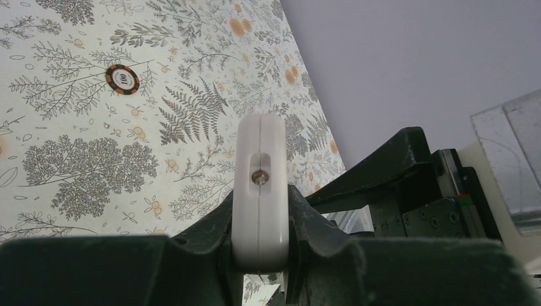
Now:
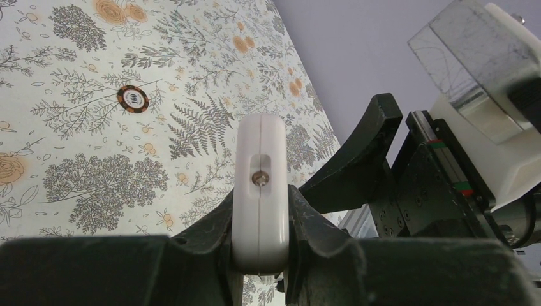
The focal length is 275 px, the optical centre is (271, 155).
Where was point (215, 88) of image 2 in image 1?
[210, 73]
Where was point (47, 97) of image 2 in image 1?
[28, 73]
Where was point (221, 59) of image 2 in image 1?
[216, 42]
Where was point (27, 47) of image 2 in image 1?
[5, 16]
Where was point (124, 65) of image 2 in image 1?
[113, 42]
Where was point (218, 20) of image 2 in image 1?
[215, 0]
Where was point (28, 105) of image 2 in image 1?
[6, 80]
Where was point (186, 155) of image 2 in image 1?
[177, 141]
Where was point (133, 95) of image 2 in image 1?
[122, 76]
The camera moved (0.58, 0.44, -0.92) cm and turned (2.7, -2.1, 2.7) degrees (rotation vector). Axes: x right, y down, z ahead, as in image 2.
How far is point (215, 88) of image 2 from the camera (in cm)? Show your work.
In image 1: (210, 73)
Lens distortion: small
With the camera's turn undone = (210, 73) rotated by (-2.7, 2.1, -2.7) degrees = (218, 90)
Disparity in x = 218 - 215 = 3 px, too small to triangulate
Depth ≈ 48.7 cm
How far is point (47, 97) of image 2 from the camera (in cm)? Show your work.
In image 1: (28, 73)
Lens distortion: small
With the camera's turn undone = (28, 73) rotated by (-2.7, 2.1, -2.7) degrees = (45, 100)
Disparity in y = 100 - 97 = 3 px, too small to triangulate
Depth ≈ 29.1 cm
